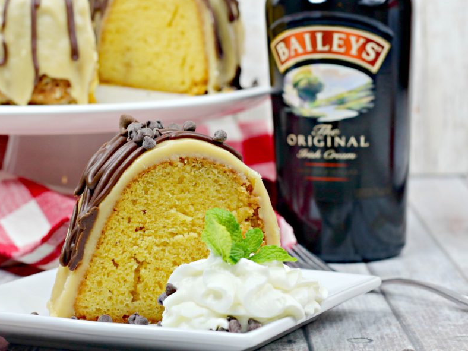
(1) Edge to edge, how wide is the bottle label at pixel 330,104?
Solution: 6.4 cm
(2) Between the mint sprig at pixel 234,241 and the bottle label at pixel 330,104, who has larger size in reality?
Solution: the bottle label
(3) Check the length of the bundt cake at pixel 149,217.
Solution: 11.6 cm
(4) Give me the depth of the bundt cake at pixel 149,217.
Solution: 60.6 cm
(5) Of the two, the mint sprig at pixel 234,241 and the bottle label at pixel 330,104, which is closest to the camera?
Solution: the mint sprig
